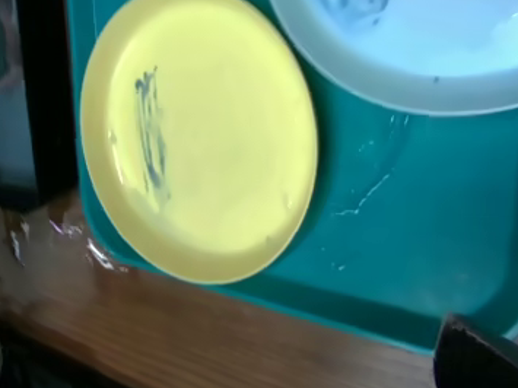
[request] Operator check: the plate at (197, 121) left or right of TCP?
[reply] Should be left.
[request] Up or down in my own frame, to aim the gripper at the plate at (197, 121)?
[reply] Shift down.
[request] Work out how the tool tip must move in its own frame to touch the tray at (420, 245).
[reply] You'd move 10.3 cm right, 6.4 cm down and 12.8 cm forward.
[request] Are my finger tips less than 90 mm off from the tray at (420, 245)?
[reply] No
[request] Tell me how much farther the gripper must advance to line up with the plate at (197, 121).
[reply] Approximately 21.8 cm.
